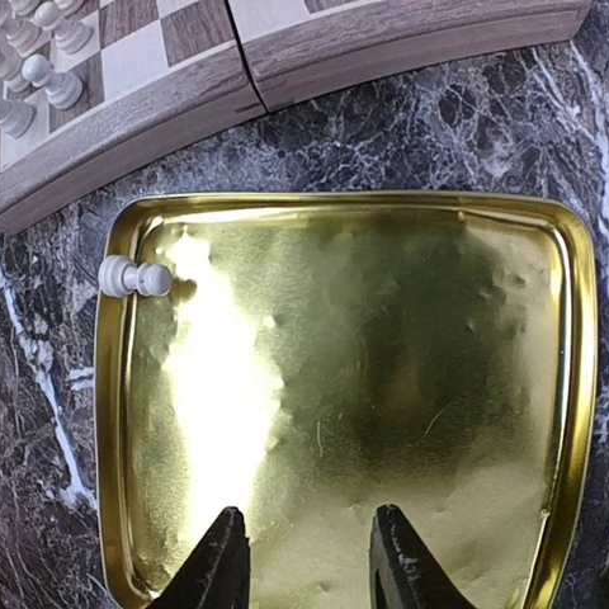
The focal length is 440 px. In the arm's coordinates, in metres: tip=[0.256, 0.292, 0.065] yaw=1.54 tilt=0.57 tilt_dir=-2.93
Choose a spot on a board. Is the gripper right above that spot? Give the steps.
Board: at (160, 70)
Spot straight below the gripper: (332, 469)
Error right in the image ≈ -0.061 m
Error up in the image ≈ 0.147 m
Image right, in the arm's axes = (cos(yaw), sin(yaw)) = (cos(1.54), sin(1.54)) = (0.031, 1.000)
Image up, in the arm's axes = (-sin(yaw), cos(yaw)) = (-1.000, 0.031)
Move = error right × image right + error up × image up = -0.061 × (0.031, 1.000) + 0.147 × (-1.000, 0.031) = (-0.149, -0.056) m
Goal = tip + move = (0.256, 0.292) + (-0.149, -0.056) = (0.107, 0.236) m
Length of the move = √((-0.149)² + (-0.056)²) = 0.159 m
Lined up (within 0.02 m)? 0.159 ≥ 0.02, so no
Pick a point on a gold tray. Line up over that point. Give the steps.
Gold tray: at (349, 354)
Spot straight below the gripper: (332, 469)
Error right in the image ≈ 0.006 m
Error up in the image ≈ 0.040 m
Image right, in the arm's axes = (cos(yaw), sin(yaw)) = (cos(1.54), sin(1.54)) = (0.031, 1.000)
Image up, in the arm's axes = (-sin(yaw), cos(yaw)) = (-1.000, 0.031)
Move = error right × image right + error up × image up = 0.006 × (0.031, 1.000) + 0.040 × (-1.000, 0.031) = (-0.040, 0.007) m
Goal = tip + move = (0.256, 0.292) + (-0.040, 0.007) = (0.216, 0.299) m
Length of the move = √((-0.040)² + 0.007²) = 0.041 m
Lined up already (within 0.02 m)? 0.041 ≥ 0.02, so no
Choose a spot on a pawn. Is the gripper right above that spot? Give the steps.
Pawn: at (64, 88)
Spot straight below the gripper: (332, 469)
Error right in the image ≈ -0.103 m
Error up in the image ≈ 0.146 m
Image right, in the arm's axes = (cos(yaw), sin(yaw)) = (cos(1.54), sin(1.54)) = (0.031, 1.000)
Image up, in the arm's axes = (-sin(yaw), cos(yaw)) = (-1.000, 0.031)
Move = error right × image right + error up × image up = -0.103 × (0.031, 1.000) + 0.146 × (-1.000, 0.031) = (-0.149, -0.098) m
Goal = tip + move = (0.256, 0.292) + (-0.149, -0.098) = (0.107, 0.194) m
Length of the move = √((-0.149)² + (-0.098)²) = 0.178 m
Lined up (within 0.02 m)? 0.178 ≥ 0.02, so no
